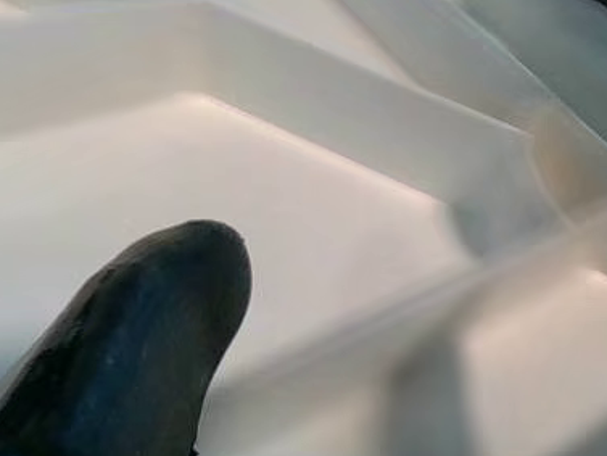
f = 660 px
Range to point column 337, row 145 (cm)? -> 16.7 centimeters
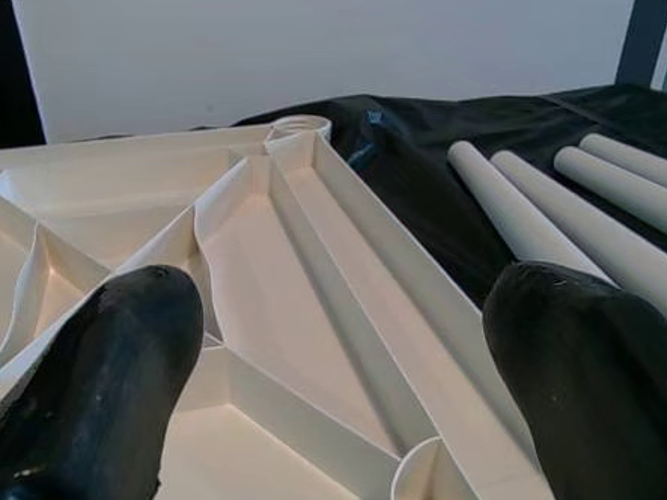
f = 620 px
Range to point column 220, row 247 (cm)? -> 34.6 centimeters
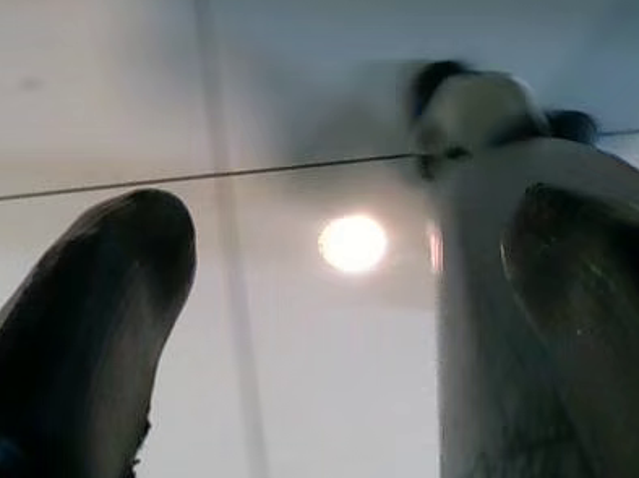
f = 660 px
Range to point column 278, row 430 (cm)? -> 61.3 centimeters
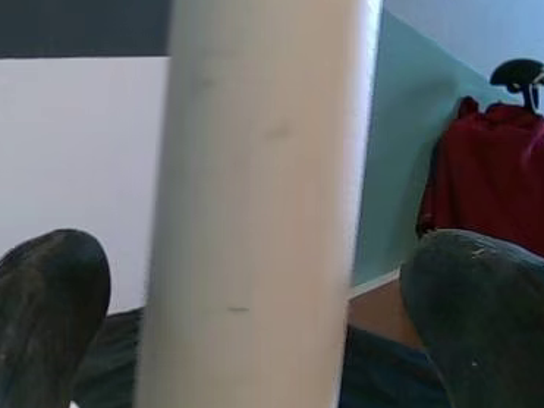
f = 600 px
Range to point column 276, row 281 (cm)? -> 8.4 centimeters
